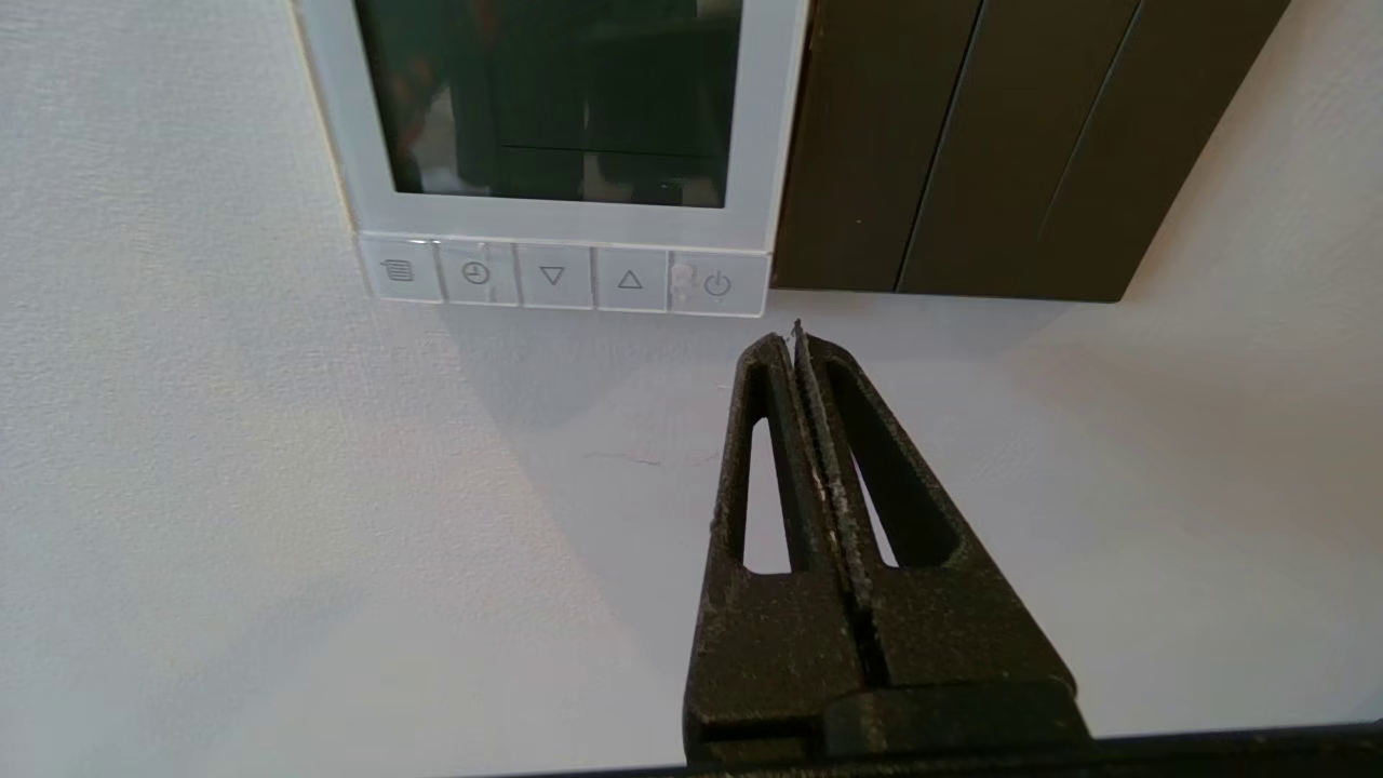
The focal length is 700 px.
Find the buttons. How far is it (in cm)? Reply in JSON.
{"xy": [566, 276], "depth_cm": 14.5}
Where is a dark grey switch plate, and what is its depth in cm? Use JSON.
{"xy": [971, 151], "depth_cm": 13.8}
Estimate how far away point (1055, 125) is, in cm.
13.5
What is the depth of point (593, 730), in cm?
32.0
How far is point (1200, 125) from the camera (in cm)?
13.7
